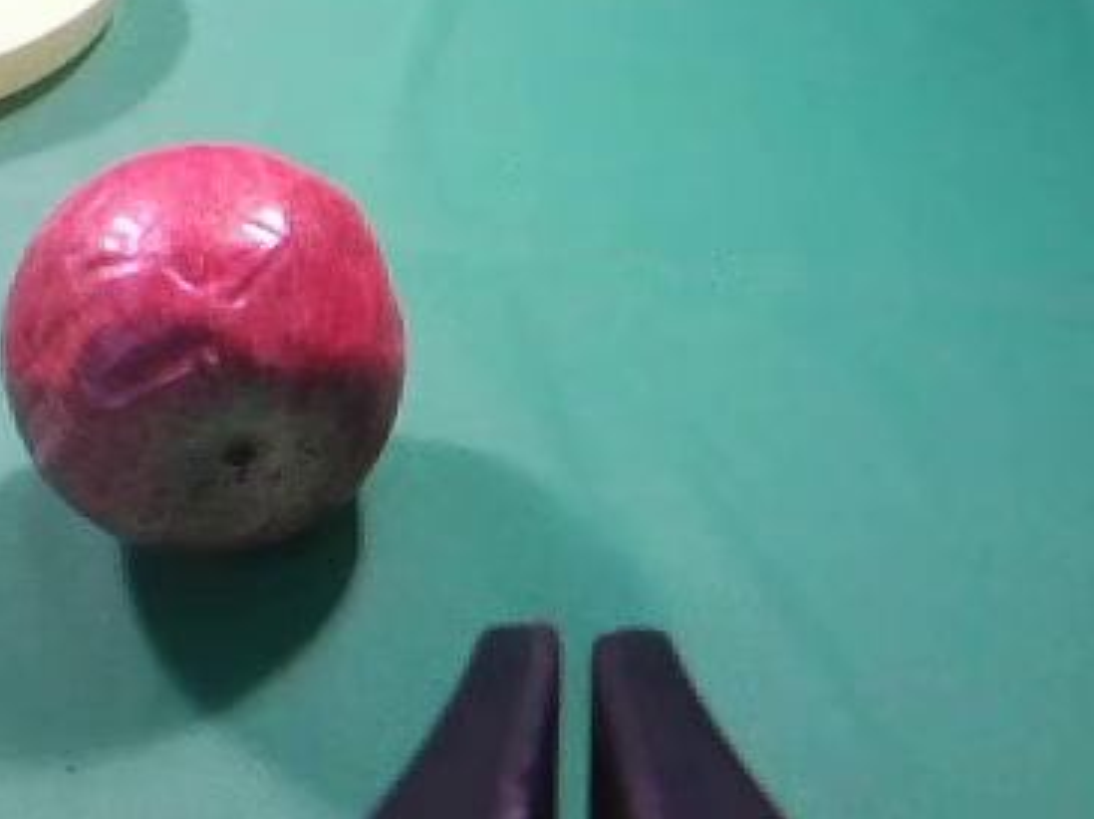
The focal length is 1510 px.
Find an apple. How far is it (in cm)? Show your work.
Position in the image: (204, 348)
Endpoints: (4, 345), (405, 345)
Size in pixels = 405 - 4 = 401 px
Real size: about 7.4 cm
Depth = focal length * real size / size in pixels = 1510 * 7.4 / 401 = 27.9 cm
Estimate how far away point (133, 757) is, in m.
0.28
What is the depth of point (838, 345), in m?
0.38
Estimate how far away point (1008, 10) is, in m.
0.54
